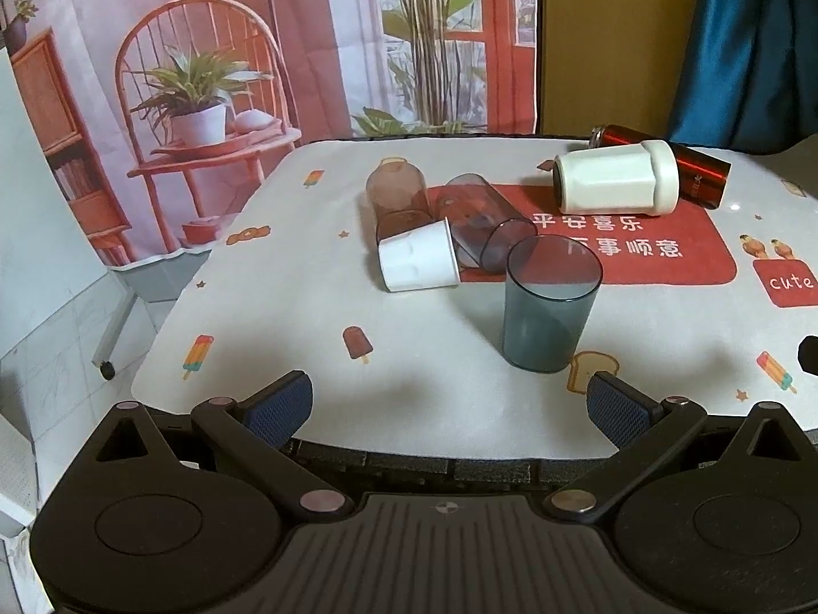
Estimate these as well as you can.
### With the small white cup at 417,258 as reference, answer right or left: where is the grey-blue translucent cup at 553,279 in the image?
right

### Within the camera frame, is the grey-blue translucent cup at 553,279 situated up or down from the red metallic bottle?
down

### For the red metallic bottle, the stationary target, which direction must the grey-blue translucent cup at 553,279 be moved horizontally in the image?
right

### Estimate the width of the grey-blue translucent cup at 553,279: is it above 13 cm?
nope

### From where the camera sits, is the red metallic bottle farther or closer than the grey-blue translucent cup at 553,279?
farther

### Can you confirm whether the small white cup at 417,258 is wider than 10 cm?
nope

